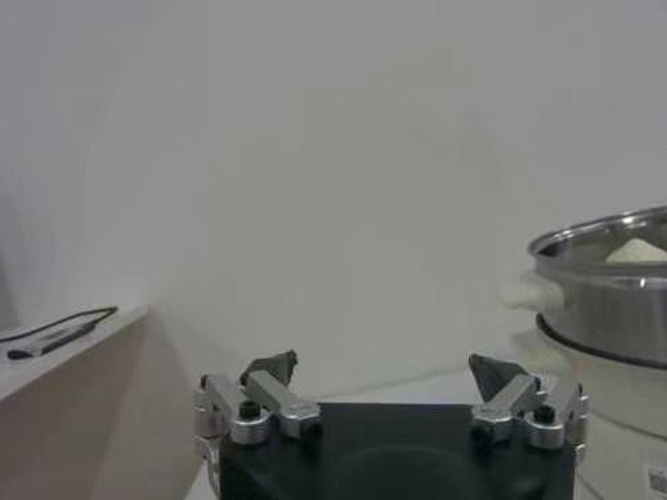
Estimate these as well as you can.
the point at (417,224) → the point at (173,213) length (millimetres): 363
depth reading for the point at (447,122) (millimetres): 639
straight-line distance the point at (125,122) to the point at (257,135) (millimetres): 190
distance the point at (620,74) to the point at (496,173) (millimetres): 228
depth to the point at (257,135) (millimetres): 657
